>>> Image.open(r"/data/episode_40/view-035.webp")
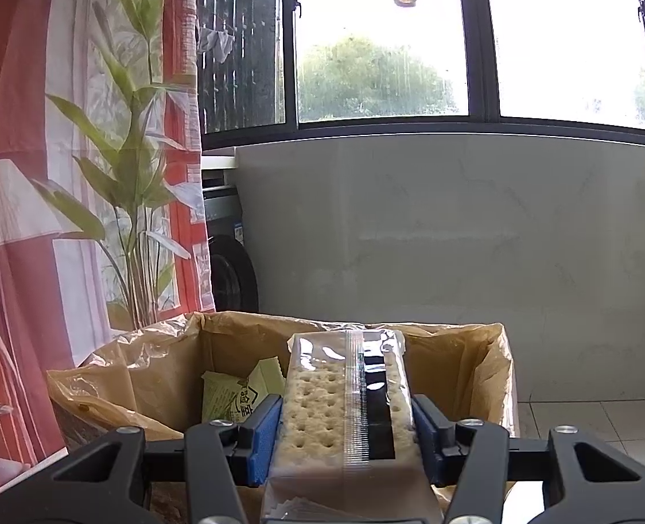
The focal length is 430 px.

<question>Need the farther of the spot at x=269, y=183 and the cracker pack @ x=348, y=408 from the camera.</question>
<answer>Comparing the spot at x=269, y=183 with the cracker pack @ x=348, y=408, the object at greater depth is the spot at x=269, y=183.</answer>
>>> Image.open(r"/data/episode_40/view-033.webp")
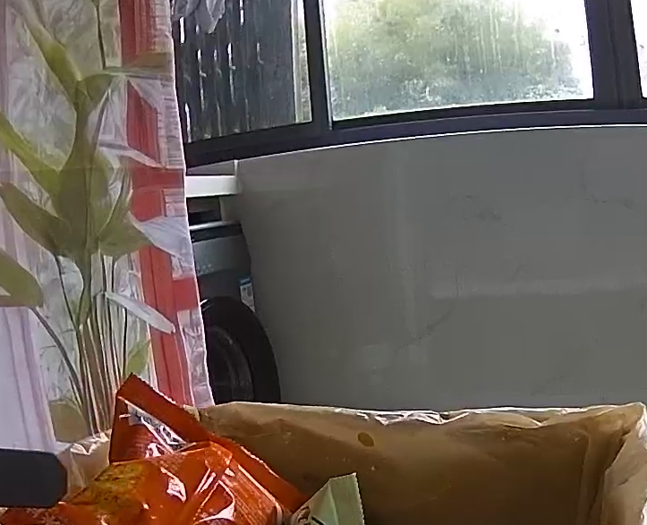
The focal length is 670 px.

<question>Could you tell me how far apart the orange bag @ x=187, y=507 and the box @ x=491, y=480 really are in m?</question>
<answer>The vector from the orange bag @ x=187, y=507 to the box @ x=491, y=480 has a length of 0.16 metres.</answer>
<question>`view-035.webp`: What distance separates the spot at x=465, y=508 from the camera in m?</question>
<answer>Judging by eye, the spot at x=465, y=508 is 0.06 metres from the camera.</answer>
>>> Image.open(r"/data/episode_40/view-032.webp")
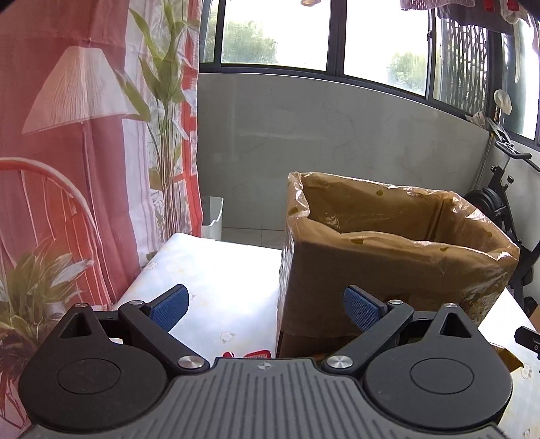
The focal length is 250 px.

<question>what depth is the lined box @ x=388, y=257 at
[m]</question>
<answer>The depth of the lined box @ x=388, y=257 is 0.19 metres.</answer>
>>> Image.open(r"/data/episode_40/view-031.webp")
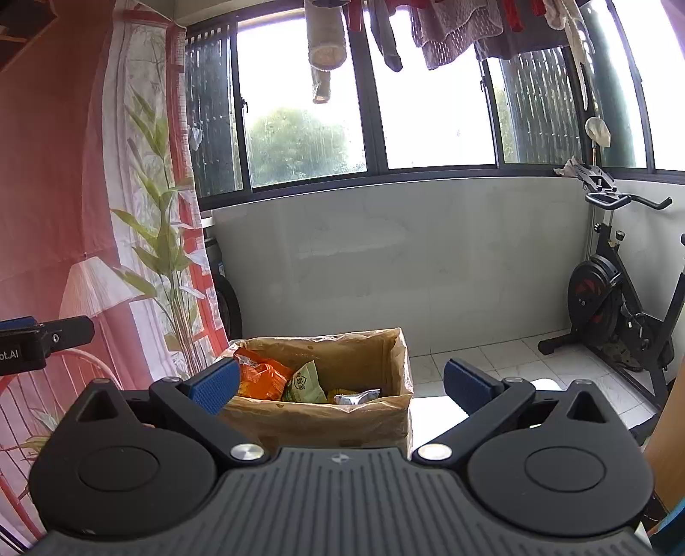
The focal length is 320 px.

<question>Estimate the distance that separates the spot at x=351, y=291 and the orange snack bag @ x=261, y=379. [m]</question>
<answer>From the spot at x=351, y=291 to the orange snack bag @ x=261, y=379 it is 1.26 metres.</answer>
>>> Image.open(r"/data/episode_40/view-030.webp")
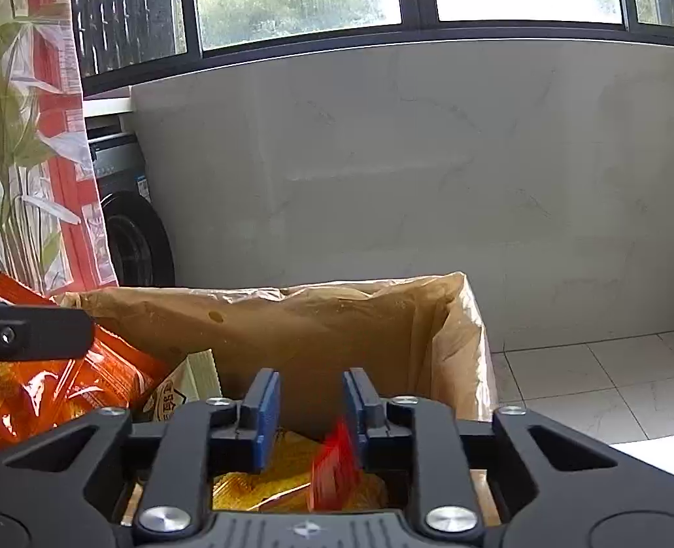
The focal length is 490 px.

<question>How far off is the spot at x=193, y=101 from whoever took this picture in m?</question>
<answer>The spot at x=193, y=101 lies at roughly 1.36 metres from the camera.</answer>
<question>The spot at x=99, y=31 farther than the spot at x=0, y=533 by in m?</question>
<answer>The spot at x=99, y=31 is farther from the camera than the spot at x=0, y=533 by 1.39 metres.</answer>
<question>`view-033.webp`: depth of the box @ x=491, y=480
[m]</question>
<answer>The camera is separated from the box @ x=491, y=480 by 0.33 metres.</answer>
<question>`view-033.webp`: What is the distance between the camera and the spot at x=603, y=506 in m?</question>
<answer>Relative to the camera, the spot at x=603, y=506 sits at a depth of 0.27 metres.</answer>
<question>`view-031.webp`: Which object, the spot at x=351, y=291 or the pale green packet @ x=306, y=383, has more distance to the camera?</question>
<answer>Of the spot at x=351, y=291 and the pale green packet @ x=306, y=383, the camera is farther from the spot at x=351, y=291.</answer>
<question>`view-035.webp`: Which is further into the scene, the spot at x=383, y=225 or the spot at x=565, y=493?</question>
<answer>Comparing the spot at x=383, y=225 with the spot at x=565, y=493, the object at greater depth is the spot at x=383, y=225.</answer>
